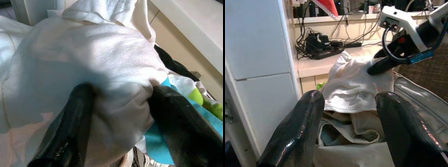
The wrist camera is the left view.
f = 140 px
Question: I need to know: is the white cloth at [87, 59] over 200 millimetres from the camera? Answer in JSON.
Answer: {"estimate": false}

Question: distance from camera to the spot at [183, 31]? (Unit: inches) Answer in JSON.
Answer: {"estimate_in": 13.2}

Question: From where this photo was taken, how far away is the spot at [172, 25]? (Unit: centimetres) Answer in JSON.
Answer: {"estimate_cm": 35.0}

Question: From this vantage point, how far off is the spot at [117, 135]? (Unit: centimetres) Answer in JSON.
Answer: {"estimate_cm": 8.0}

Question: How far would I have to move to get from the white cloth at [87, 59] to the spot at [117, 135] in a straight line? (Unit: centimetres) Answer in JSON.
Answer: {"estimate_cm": 5.2}

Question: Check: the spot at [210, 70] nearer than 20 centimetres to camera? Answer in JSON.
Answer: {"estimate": false}

